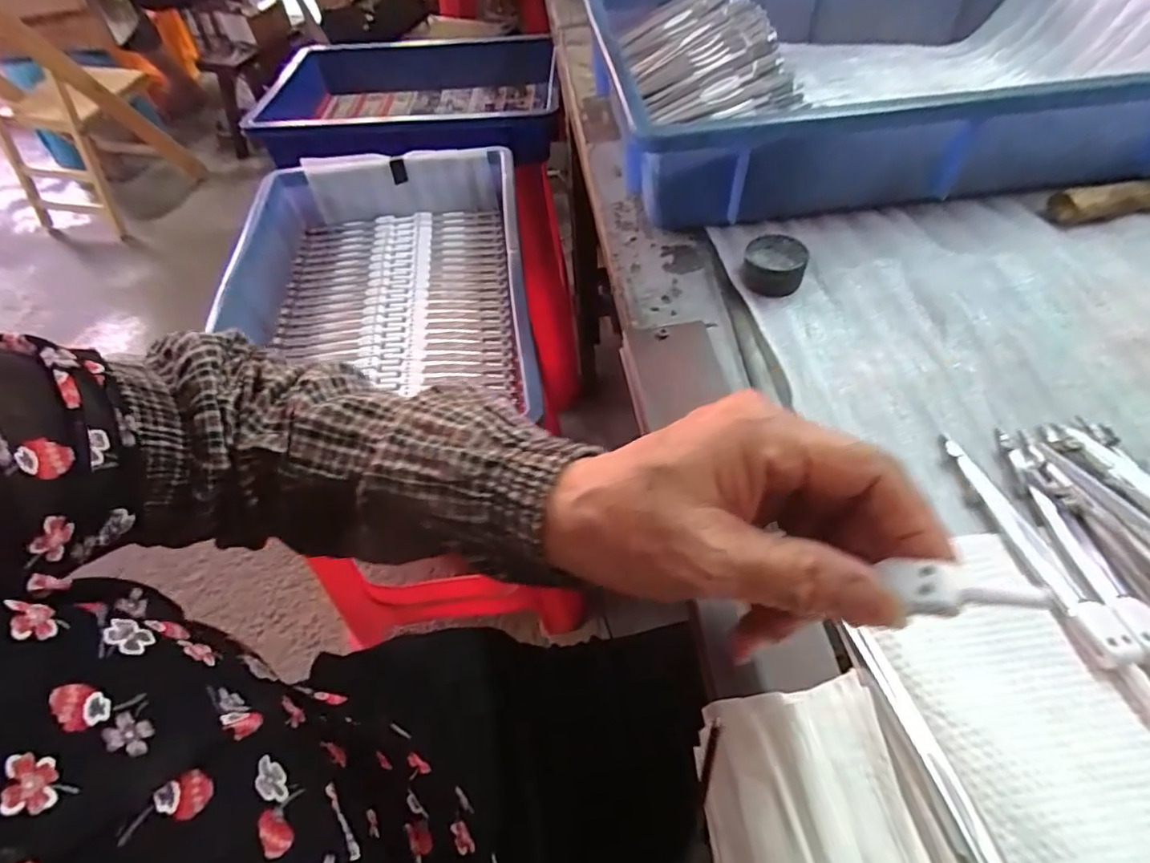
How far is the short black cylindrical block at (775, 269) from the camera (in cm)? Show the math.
Edges: (741, 265), (807, 265)
Real span ≈ 4.2 cm
Apparent span = 807 - 741 = 66 px
Focal length ≈ 560 px
Depth = focal length * real span / apparent span = 560 * 4.2 / 66 = 35.6 cm
